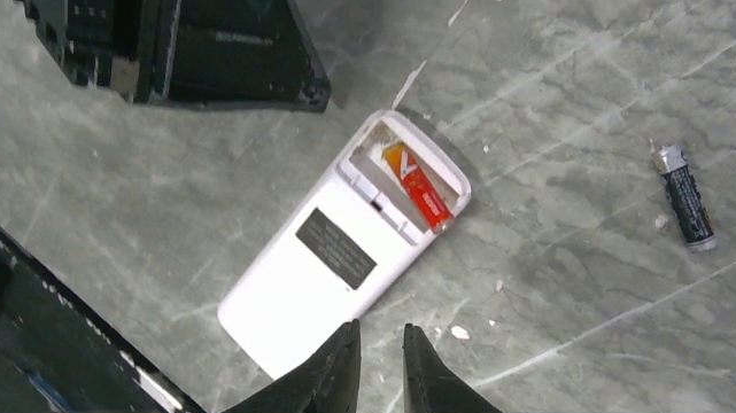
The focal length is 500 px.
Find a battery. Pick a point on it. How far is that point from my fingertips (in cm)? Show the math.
Where the fingertips would meet: at (380, 334), depth ≈ 14.9 cm
Battery: at (682, 193), depth ≈ 18.3 cm
Ahead = object depth - fingertip depth = 18.3 - 14.9 = 3.4 cm
Right of the fingertips ≈ 11.0 cm
Down from the fingertips ≈ -4.8 cm
Total distance = sqrt(ahead^2 + right^2 + down^2) = sqrt(3.4^2 + 11.0^2 + (-4.8)^2) = 12.5 cm
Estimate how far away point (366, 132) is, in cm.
20.6
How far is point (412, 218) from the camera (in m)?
0.210
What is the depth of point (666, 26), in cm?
18.2
